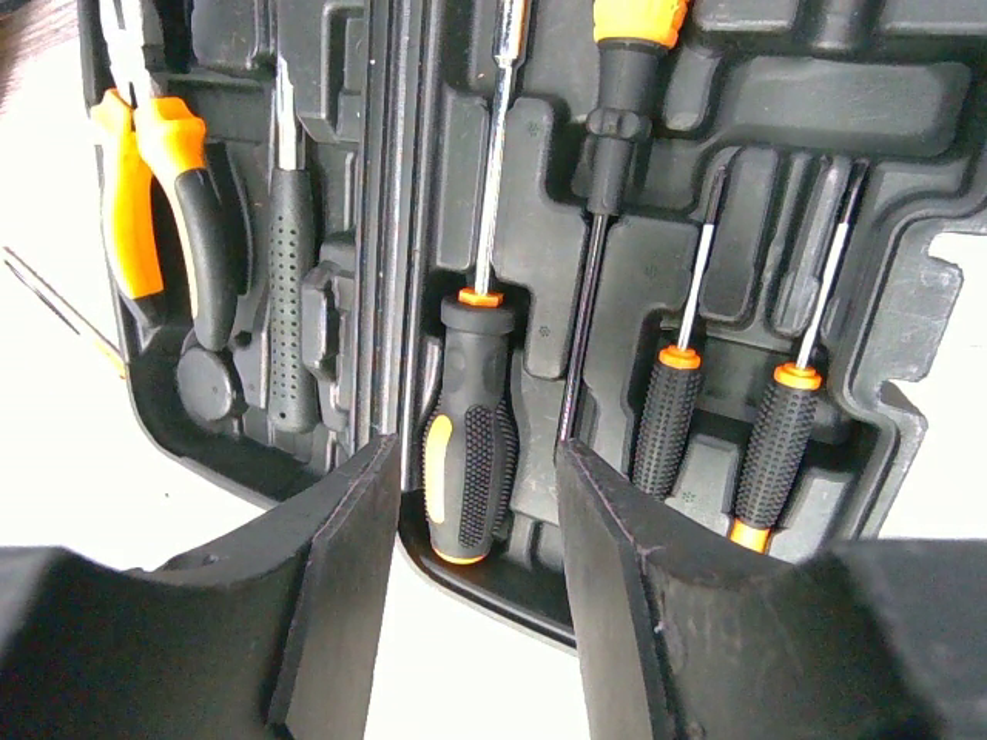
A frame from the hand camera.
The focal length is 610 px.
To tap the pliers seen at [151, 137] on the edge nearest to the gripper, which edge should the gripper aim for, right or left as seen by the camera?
Right.
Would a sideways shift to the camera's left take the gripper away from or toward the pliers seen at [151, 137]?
Toward.
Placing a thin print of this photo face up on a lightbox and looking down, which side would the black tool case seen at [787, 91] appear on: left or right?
Right.
